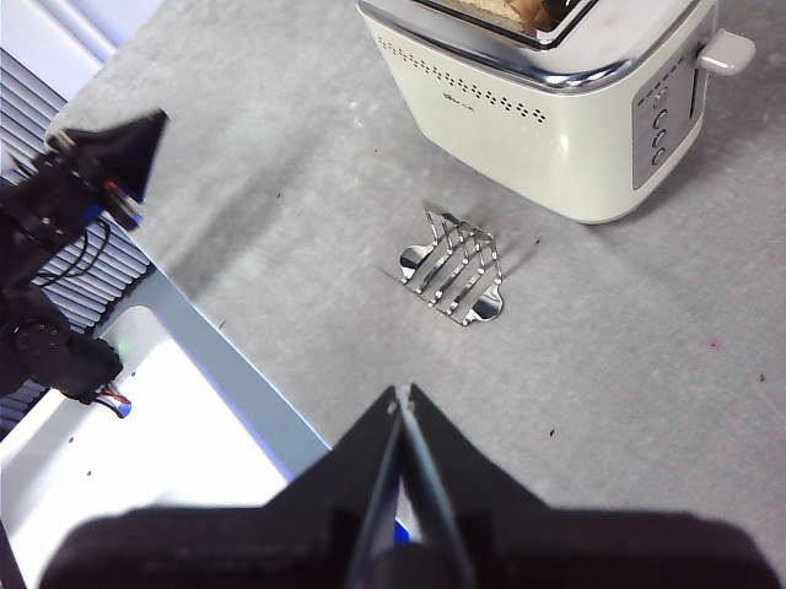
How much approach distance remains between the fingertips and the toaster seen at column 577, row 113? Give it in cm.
25.0
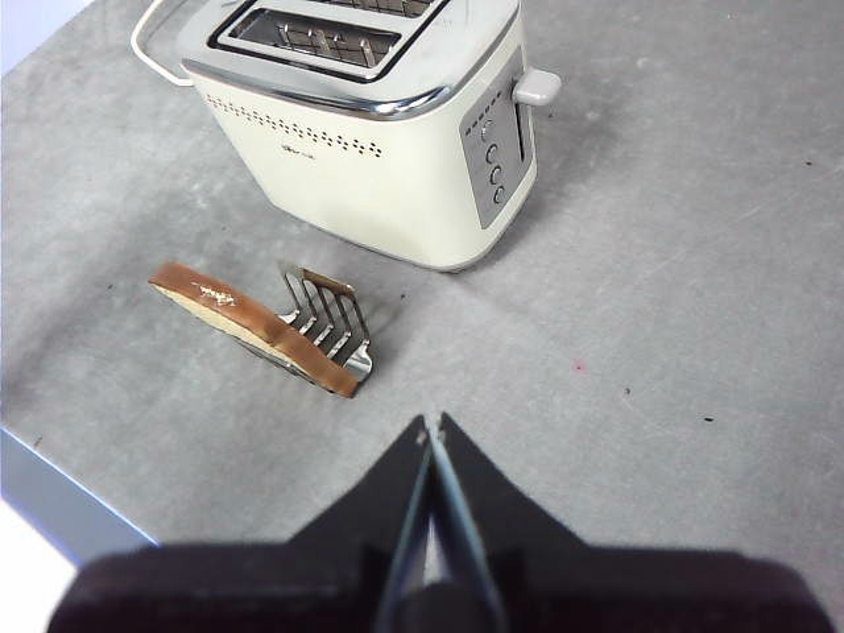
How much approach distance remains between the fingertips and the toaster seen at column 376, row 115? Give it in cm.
27.3
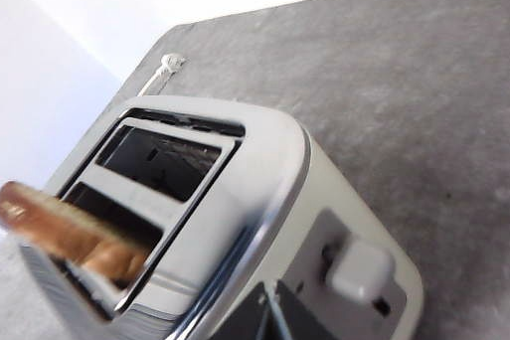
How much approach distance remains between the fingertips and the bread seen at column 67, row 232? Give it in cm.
10.4
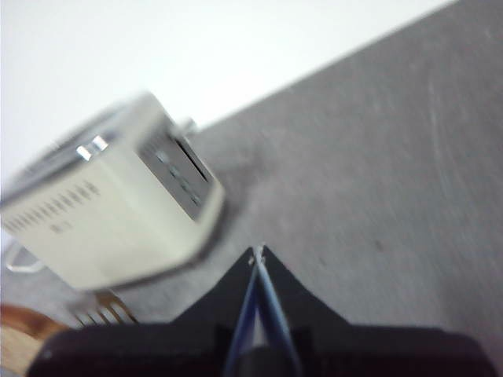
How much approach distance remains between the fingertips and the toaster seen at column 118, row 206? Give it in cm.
23.4
